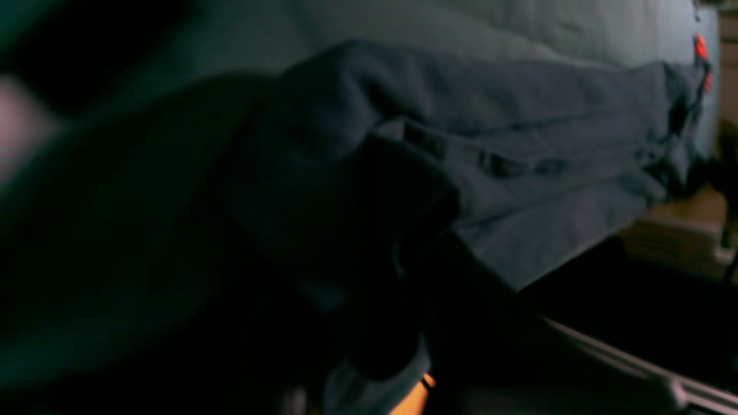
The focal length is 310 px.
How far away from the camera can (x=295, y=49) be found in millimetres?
97

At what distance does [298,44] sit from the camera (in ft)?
0.32

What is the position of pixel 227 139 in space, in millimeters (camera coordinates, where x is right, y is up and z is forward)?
(-41, 20, 88)

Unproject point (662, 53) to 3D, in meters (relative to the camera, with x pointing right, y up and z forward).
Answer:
(0.293, 0.161, 0.314)

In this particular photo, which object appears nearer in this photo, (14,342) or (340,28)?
(14,342)

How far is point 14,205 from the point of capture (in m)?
0.07

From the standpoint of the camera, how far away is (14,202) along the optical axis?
6.8cm

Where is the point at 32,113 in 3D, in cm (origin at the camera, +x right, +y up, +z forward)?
(-7.4, 2.1, 6.6)

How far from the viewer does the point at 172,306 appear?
0.275 feet

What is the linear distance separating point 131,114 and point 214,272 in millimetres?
45

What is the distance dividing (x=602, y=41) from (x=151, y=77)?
0.943 ft

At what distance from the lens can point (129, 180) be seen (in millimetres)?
80

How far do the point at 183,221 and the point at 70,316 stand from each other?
0.115 feet

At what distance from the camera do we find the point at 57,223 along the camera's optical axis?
7.3 cm

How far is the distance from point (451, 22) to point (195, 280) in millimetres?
139

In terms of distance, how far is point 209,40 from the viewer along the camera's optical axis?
0.08m

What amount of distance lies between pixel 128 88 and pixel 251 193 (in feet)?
0.12

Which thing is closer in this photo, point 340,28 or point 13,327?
point 13,327

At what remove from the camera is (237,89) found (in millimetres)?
90
